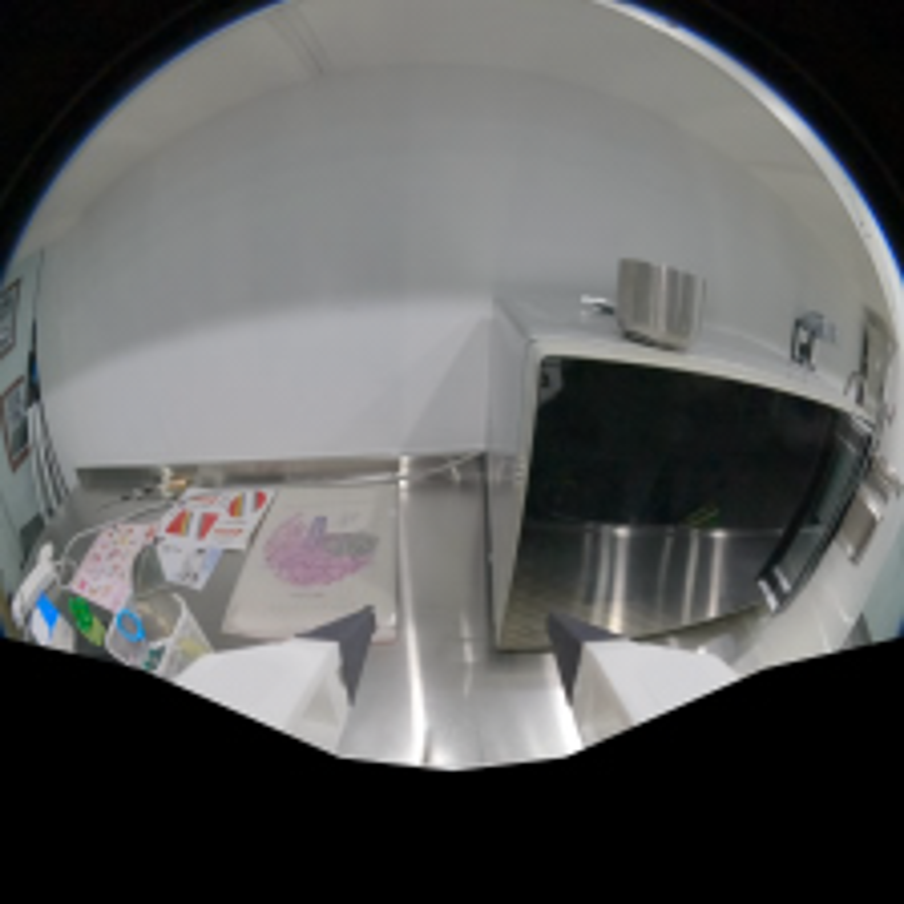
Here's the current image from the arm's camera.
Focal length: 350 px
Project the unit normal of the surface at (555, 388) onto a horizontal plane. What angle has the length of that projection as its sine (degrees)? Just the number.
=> 89
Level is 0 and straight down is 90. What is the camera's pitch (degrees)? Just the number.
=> 29
